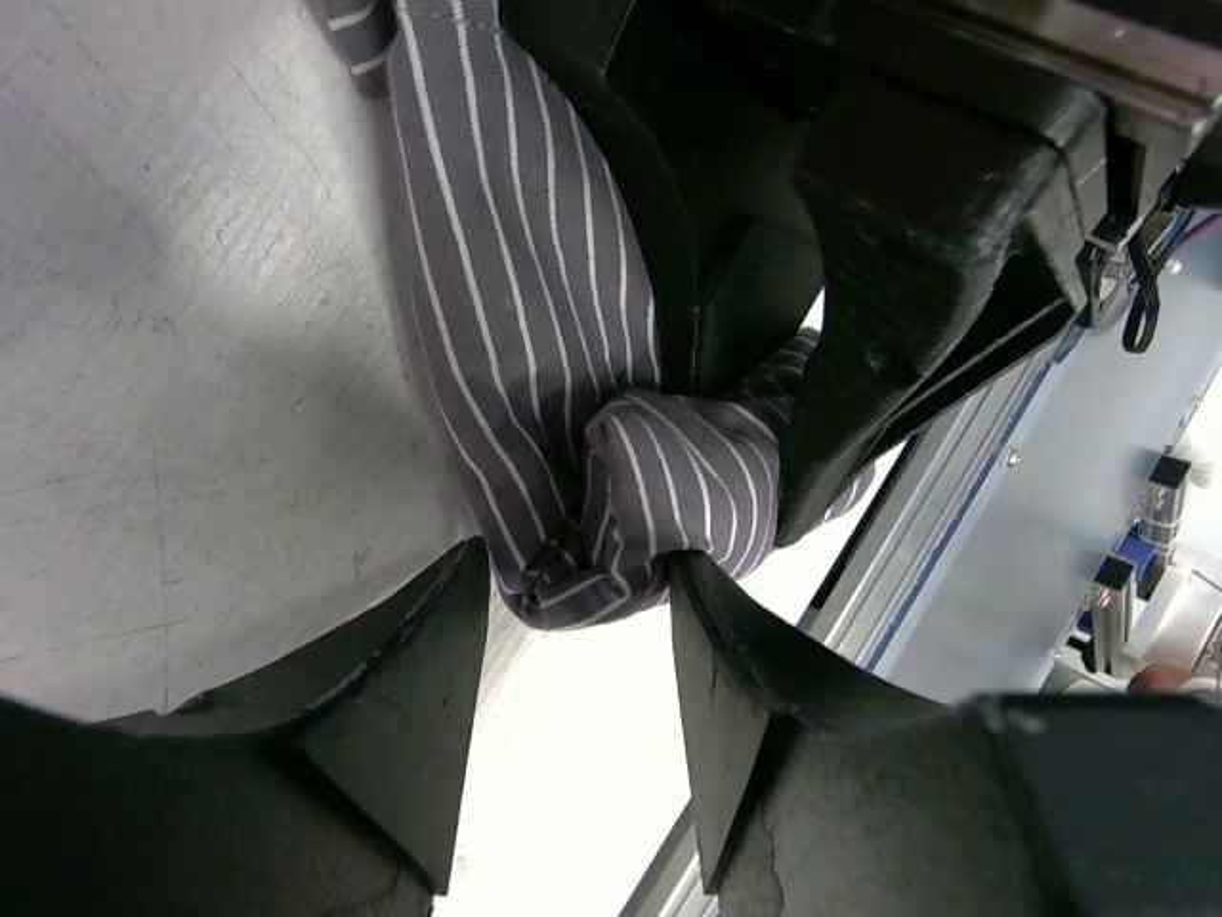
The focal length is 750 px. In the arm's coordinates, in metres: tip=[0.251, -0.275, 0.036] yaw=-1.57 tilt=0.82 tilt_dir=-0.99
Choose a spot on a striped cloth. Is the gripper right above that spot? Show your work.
Striped cloth: pixel (596, 476)
Spot straight below the gripper: (534, 522)
Error right in the picture ≈ 0.010 m
Error up in the picture ≈ 0.011 m
Picture right, in the arm's axes = (cos(yaw), sin(yaw)) = (cos(-1.57), sin(-1.57)) = (0.001, -1.000)
Picture up, in the arm's axes = (-sin(yaw), cos(yaw)) = (1.000, 0.001)
Move = error right * picture right + error up * picture up = 0.010 * (0.001, -1.000) + 0.011 * (1.000, 0.001) = (0.011, -0.010) m
Target = tip + move = (0.251, -0.275) + (0.011, -0.010) = (0.262, -0.285) m
Distance to move = sqrt(0.011^2 + (-0.010)^2) = 0.015 m
Lined up (within 0.02 m)? 0.015 < 0.02, so yes
